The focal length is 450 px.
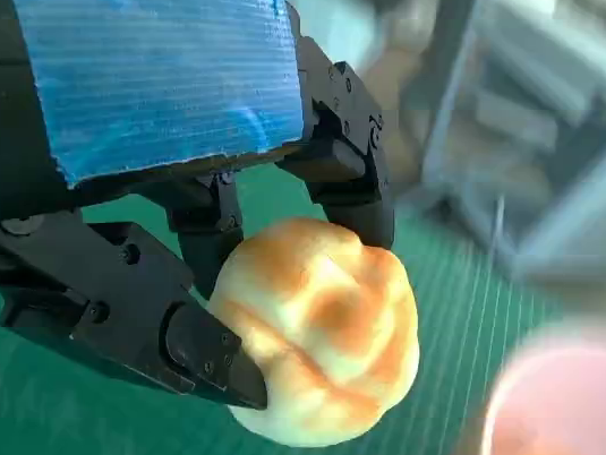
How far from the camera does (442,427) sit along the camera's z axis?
25.4cm

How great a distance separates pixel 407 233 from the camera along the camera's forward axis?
38.0 centimetres

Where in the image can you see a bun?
(327, 331)

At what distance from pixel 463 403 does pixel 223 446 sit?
5.95 inches

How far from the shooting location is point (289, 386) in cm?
11.2

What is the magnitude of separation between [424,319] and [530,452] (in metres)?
0.12

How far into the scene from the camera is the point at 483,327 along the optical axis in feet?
1.08

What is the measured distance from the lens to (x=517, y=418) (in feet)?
0.66

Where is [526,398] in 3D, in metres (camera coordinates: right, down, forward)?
(0.100, 0.077, 0.198)

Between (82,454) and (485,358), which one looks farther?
(485,358)

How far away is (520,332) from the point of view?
34.0 cm

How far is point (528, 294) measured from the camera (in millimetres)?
380

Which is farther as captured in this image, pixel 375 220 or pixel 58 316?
pixel 375 220

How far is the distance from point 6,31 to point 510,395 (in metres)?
0.21

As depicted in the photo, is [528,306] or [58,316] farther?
[528,306]

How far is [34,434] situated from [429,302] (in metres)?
0.25

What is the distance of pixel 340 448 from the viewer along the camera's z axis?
223 millimetres

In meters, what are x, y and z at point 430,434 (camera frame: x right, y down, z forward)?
(0.072, 0.116, 0.248)
